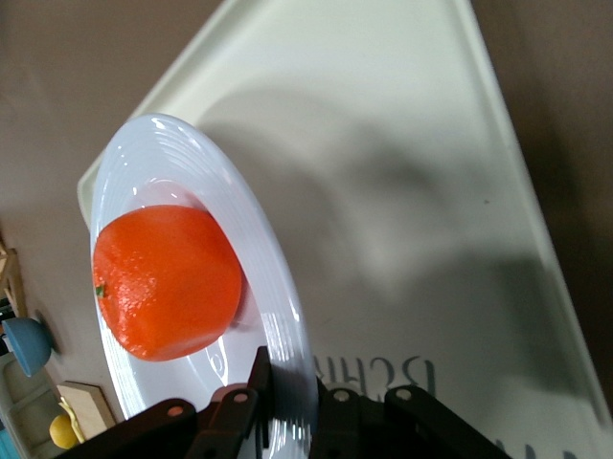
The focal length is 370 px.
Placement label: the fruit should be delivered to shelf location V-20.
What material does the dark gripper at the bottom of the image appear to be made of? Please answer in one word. Metal
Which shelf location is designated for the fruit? Shelf location V-20
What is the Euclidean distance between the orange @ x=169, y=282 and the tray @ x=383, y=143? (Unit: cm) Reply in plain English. About 10.8 cm, straight-line.
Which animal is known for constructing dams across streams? The beaver
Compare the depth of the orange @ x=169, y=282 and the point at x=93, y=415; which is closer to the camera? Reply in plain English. The orange @ x=169, y=282, by the look of it.
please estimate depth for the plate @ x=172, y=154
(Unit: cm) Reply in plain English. It's 16.5 cm away.
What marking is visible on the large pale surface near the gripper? Dark printed lettering is visible, and it appears upside down.
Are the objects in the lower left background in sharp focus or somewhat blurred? Somewhat blurred
